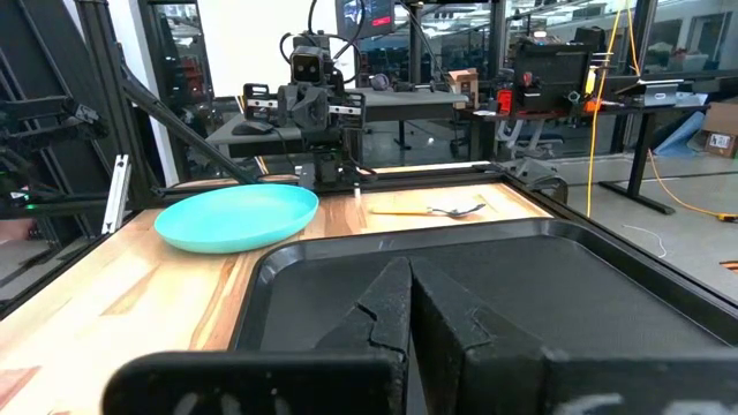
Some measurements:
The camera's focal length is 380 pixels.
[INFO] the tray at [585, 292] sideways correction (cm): 22.0 right
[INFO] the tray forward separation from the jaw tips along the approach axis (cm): 25.4
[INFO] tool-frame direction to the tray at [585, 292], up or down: down
